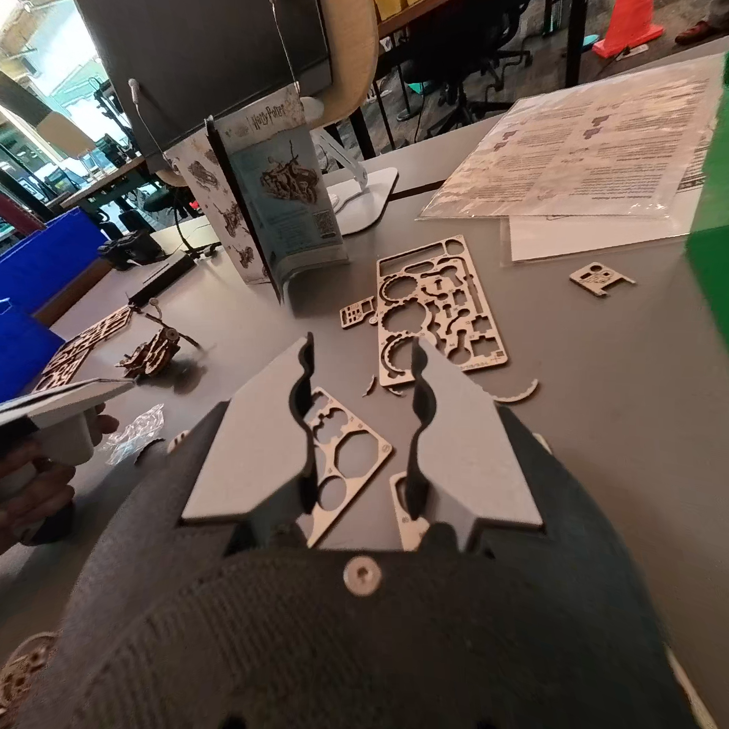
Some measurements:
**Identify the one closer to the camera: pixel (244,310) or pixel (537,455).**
Pixel (537,455) is closer to the camera.

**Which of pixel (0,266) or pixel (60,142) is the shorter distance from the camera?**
Going with pixel (0,266).

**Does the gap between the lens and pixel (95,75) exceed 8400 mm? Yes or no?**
no

